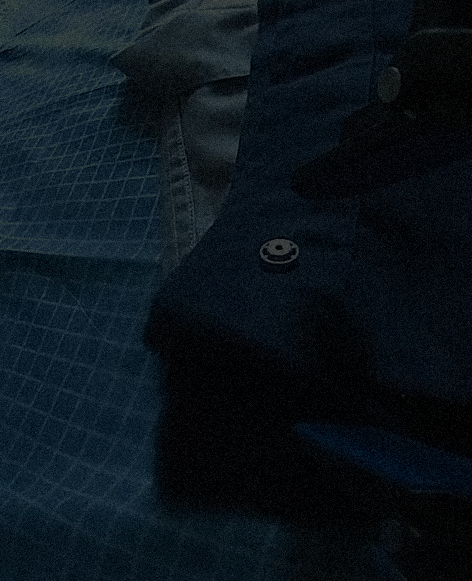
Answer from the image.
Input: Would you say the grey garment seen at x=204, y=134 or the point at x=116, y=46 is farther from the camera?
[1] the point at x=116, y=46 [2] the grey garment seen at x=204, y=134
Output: 1
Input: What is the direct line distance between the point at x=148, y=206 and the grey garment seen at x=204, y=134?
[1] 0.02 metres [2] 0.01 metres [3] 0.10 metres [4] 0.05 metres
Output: 4
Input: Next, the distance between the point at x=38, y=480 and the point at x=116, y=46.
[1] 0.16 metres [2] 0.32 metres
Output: 2
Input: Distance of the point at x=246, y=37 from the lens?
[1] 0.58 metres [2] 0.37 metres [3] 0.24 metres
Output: 3
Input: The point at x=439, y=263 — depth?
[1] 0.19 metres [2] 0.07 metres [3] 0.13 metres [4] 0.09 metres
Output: 3
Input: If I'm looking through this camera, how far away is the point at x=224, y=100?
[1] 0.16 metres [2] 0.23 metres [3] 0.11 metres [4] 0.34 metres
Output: 2
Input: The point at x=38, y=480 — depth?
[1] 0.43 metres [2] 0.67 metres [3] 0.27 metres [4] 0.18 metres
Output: 4
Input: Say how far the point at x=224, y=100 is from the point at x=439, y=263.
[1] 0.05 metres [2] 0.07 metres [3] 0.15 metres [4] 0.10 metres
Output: 3
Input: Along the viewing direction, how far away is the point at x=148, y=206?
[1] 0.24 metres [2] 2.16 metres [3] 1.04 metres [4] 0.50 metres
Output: 1
